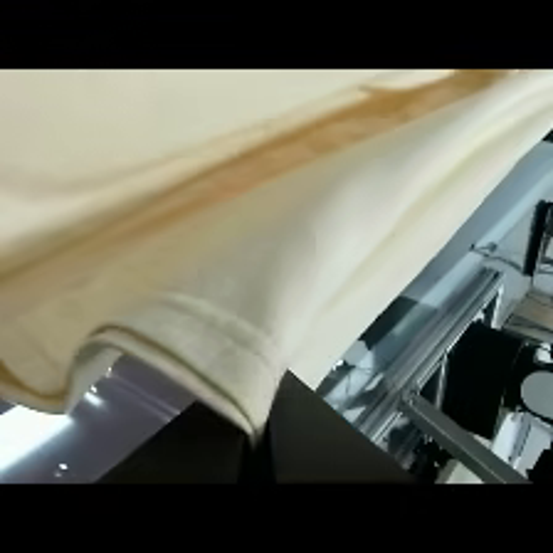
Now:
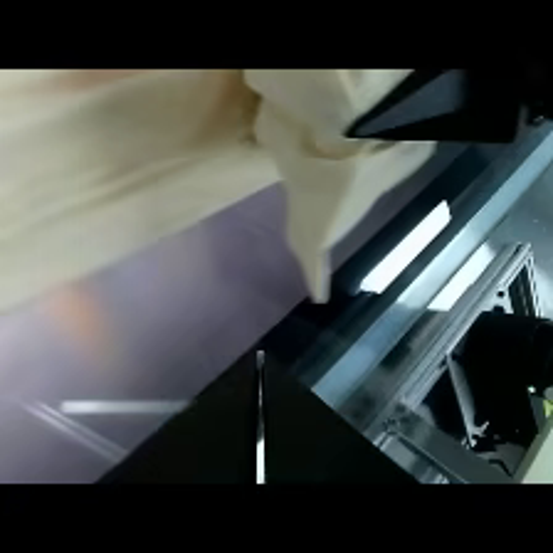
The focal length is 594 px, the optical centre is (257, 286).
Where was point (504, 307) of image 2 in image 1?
[482, 320]
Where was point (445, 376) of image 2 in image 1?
[438, 369]
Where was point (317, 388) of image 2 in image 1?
[373, 351]
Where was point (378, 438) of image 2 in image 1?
[393, 410]
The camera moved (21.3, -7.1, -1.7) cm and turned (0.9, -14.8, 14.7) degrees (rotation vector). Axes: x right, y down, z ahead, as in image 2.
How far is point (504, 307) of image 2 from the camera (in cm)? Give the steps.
In image 1: (482, 320)
Lens distortion: small
With the camera's turn undone = (482, 320) rotated by (-0.9, 14.8, -14.7) degrees = (683, 246)
Shift in x = 683 - 504 = 179 px
Pixels from centre = 683 - 257 = 426 px
Depth = (focal length · move right - pixels from centre · move ahead) / shift = (594 · 21.3 - 426 · (-1.7)) / 179 = (12652.2 - (-724.2)) / 179 = 13376.4 / 179 = 74.7 cm
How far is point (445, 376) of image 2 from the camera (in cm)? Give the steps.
In image 1: (438, 369)
Lens distortion: small
With the camera's turn undone = (438, 369) rotated by (-0.9, 14.8, -14.7) degrees = (643, 313)
Shift in x = 643 - 445 = 198 px
Pixels from centre = 643 - 257 = 386 px
Depth = (focal length · move right - pixels from centre · move ahead) / shift = (594 · 21.3 - 386 · (-1.7)) / 198 = (12652.2 - (-656.2)) / 198 = 13308.4 / 198 = 67.2 cm
